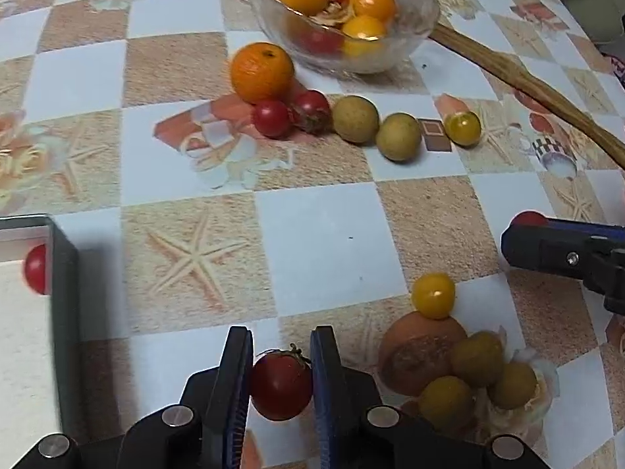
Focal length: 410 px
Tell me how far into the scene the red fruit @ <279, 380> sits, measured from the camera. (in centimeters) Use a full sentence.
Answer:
The red fruit @ <279, 380> appears at a camera distance of 10.9cm.
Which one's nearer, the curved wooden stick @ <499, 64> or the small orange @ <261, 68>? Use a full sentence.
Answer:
Between the small orange @ <261, 68> and the curved wooden stick @ <499, 64>, the nearer to the camera turns out to be the small orange.
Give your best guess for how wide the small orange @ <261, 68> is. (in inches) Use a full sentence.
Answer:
The physical width of the small orange @ <261, 68> comes out to 1.3in.
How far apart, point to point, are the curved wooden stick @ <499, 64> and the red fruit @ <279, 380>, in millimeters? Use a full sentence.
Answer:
The curved wooden stick @ <499, 64> and the red fruit @ <279, 380> are 301mm apart.
